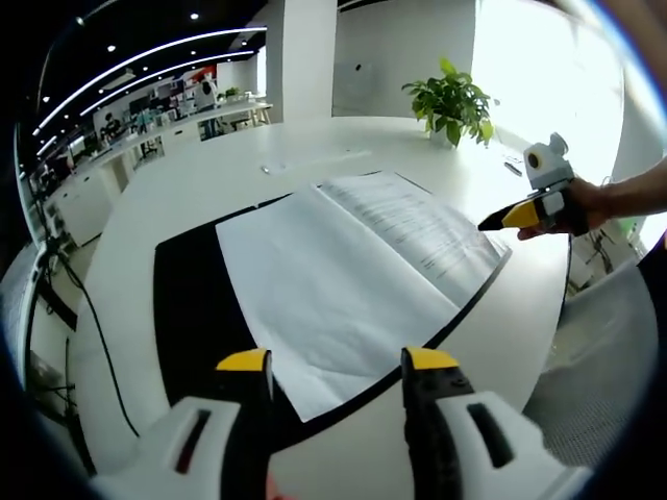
Q: Is the potted plant at <453, 104> more remote from the camera than the blank page at <334, 302>? Write 1 for yes and 0 for no.
A: 1
Q: what is distance between the spot at <184, 175> and the blank page at <334, 302>
A: 54.5 centimeters
Q: I need the actual distance from the potted plant at <453, 104> to the spot at <250, 197>, not the on-screen one.
A: 76.2 centimeters
